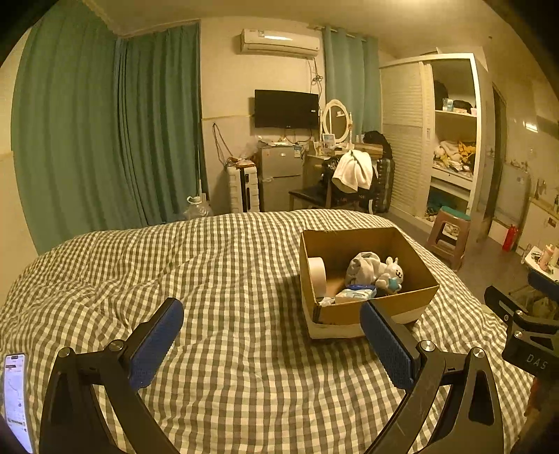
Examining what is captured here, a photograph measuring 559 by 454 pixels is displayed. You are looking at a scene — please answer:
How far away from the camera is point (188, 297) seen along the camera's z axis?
0.36m

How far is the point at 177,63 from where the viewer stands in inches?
56.61

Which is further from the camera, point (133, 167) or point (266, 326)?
point (133, 167)

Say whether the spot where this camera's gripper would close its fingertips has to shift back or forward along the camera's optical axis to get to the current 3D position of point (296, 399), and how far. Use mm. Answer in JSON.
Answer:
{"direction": "forward", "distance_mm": 82}

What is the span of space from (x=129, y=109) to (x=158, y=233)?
1795 millimetres

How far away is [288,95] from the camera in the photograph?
6.477 feet

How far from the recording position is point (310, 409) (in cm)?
19.9

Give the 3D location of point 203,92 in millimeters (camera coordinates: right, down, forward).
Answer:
(-723, -1421, 1749)

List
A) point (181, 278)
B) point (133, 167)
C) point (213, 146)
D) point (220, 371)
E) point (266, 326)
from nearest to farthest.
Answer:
point (220, 371), point (266, 326), point (181, 278), point (133, 167), point (213, 146)

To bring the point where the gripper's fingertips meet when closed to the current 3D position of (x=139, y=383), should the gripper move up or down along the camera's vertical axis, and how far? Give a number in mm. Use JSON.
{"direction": "down", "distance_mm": 21}

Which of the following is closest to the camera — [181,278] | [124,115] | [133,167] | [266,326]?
[266,326]

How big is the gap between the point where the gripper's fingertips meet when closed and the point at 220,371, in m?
0.21

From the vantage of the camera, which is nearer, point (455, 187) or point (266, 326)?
point (266, 326)

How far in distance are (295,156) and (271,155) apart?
24.7 cm

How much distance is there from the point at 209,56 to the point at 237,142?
106.1cm

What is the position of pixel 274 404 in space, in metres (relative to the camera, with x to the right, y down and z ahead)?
(0.000, 0.218, 0.204)

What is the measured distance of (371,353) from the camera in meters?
0.27

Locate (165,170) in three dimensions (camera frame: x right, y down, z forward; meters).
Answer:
(-1.096, -0.617, 1.891)

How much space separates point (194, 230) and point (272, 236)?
21.5 cm

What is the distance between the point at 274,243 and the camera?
0.56 m

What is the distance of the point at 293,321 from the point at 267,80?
7.702 feet

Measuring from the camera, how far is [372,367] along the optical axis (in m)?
0.25

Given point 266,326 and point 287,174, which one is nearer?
point 266,326

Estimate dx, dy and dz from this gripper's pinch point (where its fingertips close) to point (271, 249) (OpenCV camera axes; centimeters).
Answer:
(-0.6, 0.8, 39.8)

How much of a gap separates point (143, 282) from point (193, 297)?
0.13 meters

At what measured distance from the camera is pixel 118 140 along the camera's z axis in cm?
146.1

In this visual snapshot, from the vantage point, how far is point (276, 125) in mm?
2096
